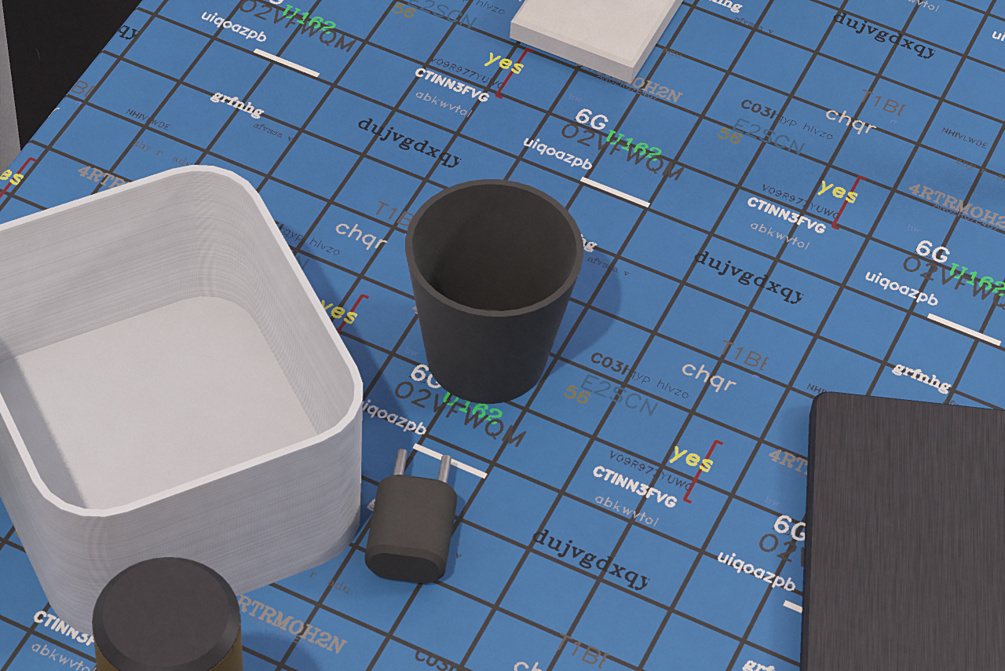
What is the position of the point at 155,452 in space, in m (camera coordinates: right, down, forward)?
(-0.149, 0.050, 1.217)

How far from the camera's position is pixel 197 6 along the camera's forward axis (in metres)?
1.387

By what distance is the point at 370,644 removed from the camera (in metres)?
1.167

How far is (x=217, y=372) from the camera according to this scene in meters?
1.246

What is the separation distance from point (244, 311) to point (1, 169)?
805 millimetres

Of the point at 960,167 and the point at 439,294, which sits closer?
the point at 439,294

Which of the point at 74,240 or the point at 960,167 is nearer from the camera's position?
the point at 74,240

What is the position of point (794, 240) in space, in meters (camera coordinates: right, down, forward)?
(0.136, -0.044, 1.313)

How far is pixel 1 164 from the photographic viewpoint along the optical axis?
202.4cm

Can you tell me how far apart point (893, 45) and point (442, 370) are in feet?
1.026

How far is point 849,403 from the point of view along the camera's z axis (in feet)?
4.073

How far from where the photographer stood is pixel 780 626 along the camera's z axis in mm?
1183

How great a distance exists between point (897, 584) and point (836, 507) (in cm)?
4.5

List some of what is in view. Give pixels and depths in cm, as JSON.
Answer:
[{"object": "bin", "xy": [170, 391], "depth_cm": 123.8}]

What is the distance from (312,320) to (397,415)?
0.284 ft

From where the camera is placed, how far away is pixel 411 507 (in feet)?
3.874

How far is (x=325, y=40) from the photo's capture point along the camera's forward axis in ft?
4.518
